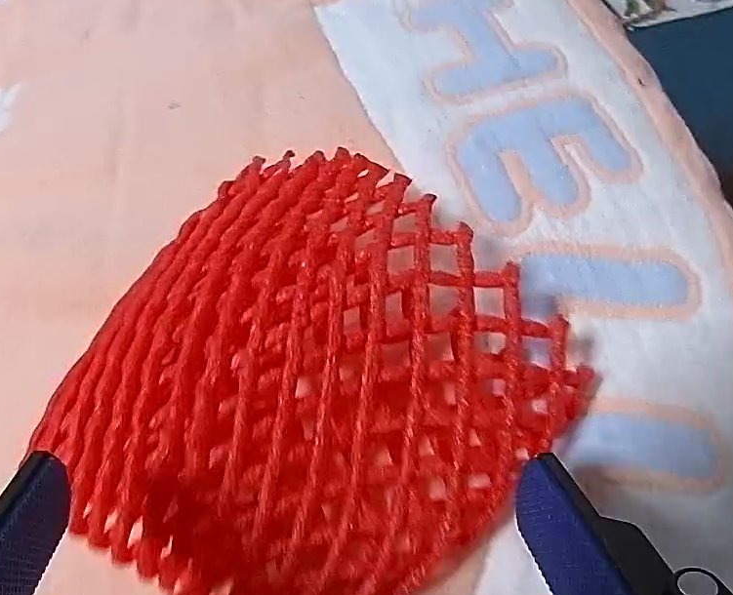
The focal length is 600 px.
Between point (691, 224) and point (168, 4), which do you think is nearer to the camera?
point (691, 224)

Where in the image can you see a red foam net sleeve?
(307, 407)

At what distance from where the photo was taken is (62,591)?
0.477ft

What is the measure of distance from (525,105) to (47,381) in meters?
0.18

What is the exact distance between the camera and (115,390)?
0.14 metres

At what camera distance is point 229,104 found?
0.21 metres

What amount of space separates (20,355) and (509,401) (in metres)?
0.16

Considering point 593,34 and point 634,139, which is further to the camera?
point 593,34

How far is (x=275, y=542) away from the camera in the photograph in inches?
4.73

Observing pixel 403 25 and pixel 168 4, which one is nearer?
pixel 403 25

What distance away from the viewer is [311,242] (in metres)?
0.15

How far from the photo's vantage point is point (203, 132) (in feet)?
0.69

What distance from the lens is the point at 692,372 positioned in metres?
0.14

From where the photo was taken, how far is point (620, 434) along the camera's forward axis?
13.7 centimetres

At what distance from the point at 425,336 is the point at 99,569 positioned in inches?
4.44

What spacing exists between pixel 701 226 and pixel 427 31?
121mm

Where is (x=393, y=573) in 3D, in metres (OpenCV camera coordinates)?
(0.007, 0.059, 0.120)

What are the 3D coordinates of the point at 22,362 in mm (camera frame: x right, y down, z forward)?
(-119, 23, 185)
